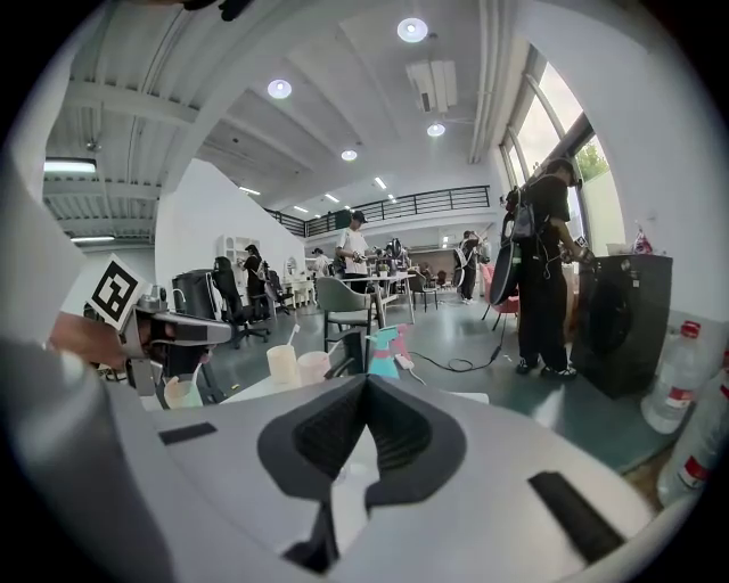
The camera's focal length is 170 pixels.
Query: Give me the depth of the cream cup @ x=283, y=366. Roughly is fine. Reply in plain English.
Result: Maybe 0.4 meters.
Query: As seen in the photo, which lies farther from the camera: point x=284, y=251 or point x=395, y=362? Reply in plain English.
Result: Looks like point x=284, y=251.
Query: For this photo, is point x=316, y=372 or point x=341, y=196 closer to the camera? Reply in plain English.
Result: Point x=316, y=372 sits closer.
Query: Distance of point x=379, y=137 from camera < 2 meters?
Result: no
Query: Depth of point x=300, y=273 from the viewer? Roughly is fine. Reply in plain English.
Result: It's about 5.3 meters away.
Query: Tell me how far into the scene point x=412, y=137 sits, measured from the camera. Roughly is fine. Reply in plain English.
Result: Approximately 4.8 meters.
